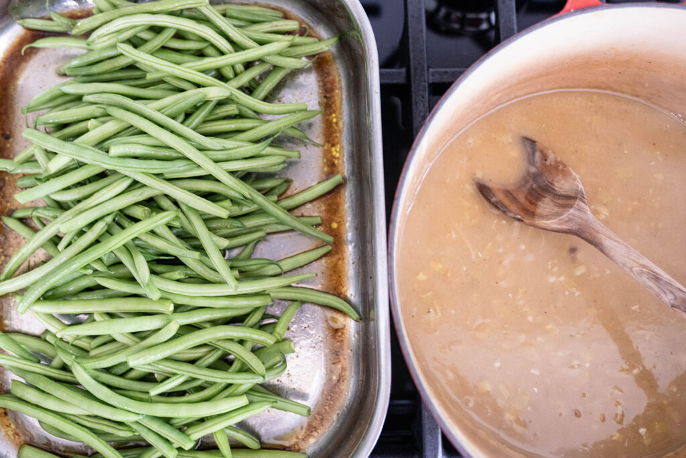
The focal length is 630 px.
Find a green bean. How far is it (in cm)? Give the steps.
Position in the image: (218, 172)
Edges: (109, 108), (331, 239)
Size in the image = √((331 - 109)² + (239 - 108)²) = 258 px
Real size ≈ 14.8 cm
Depth = focal length × real size / size in the image = 630 × 14.8 / 258 = 36.1 cm
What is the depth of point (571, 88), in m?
0.383
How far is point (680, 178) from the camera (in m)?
0.377
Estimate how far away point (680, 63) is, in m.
0.365
